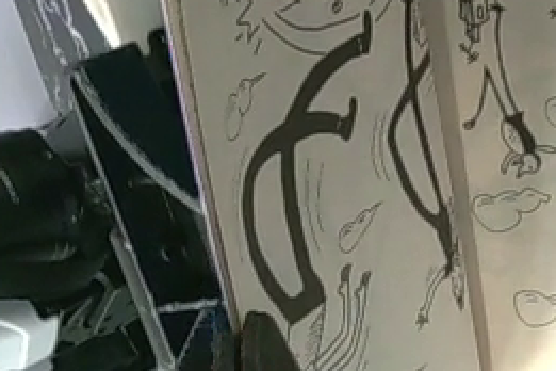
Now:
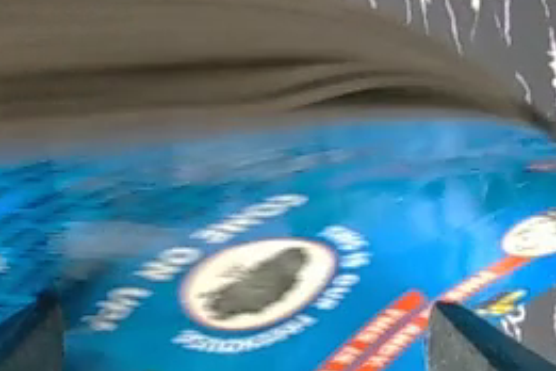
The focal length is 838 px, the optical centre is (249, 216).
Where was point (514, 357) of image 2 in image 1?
on the gripper
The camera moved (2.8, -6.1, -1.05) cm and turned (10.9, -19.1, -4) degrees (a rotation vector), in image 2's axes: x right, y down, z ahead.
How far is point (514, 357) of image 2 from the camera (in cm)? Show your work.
In image 1: it moves with the camera, so can't triangulate
Depth by eye ≈ 11.4 cm
